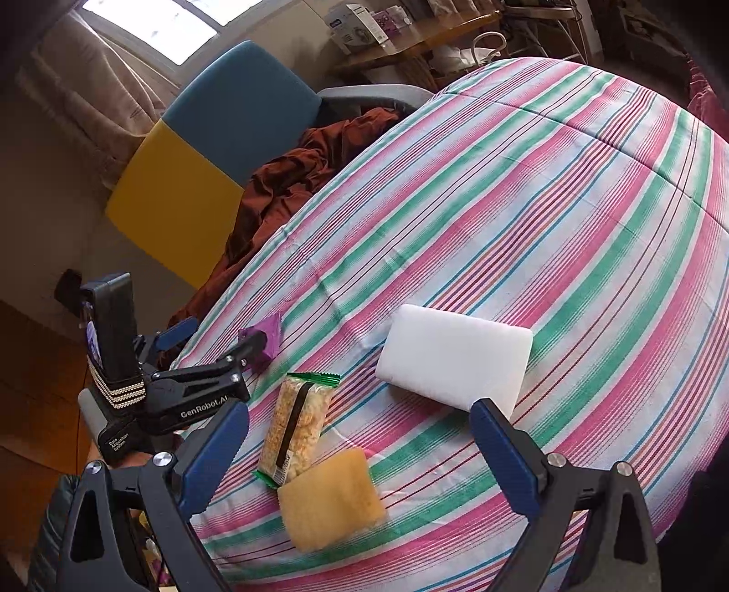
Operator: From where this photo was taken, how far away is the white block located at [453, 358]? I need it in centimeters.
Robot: 16 cm
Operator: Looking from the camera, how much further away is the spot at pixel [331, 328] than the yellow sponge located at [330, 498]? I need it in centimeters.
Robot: 11 cm
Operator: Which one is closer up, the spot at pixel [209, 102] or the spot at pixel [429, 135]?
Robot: the spot at pixel [429, 135]
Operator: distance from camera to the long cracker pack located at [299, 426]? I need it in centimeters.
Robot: 21 cm
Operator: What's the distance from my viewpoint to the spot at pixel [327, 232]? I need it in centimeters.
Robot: 32 cm
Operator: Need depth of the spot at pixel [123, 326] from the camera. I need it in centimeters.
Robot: 12 cm
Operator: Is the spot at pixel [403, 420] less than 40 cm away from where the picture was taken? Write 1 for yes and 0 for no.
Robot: 1
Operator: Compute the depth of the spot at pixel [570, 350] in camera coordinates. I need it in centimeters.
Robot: 14 cm
